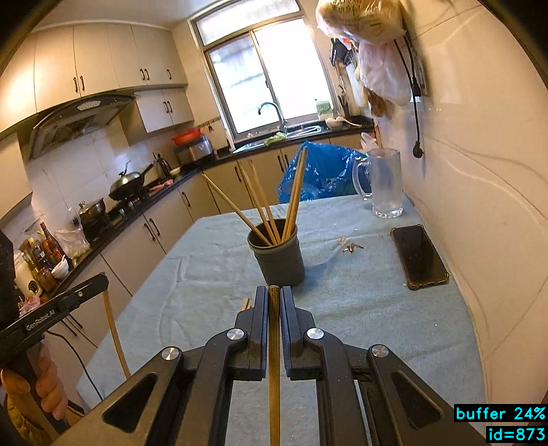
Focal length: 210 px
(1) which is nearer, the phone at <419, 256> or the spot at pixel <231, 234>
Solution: The nearer one is the phone at <419, 256>.
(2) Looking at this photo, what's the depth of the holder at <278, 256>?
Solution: Estimated at 12.6 inches.
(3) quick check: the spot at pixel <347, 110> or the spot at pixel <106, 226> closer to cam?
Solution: The spot at pixel <106, 226> is closest.
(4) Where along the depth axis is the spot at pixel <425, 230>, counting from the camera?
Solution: Maybe 13.7 inches.
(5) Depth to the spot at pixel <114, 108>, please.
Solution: Around 38.8 inches.
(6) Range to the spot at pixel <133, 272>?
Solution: About 40.8 inches.
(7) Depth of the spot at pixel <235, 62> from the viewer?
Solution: It's roughly 64.2 inches from the lens.
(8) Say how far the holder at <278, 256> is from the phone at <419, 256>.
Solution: Best guess: 10.0 inches.
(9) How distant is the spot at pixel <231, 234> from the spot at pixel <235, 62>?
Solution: It comes to 83.4 inches.
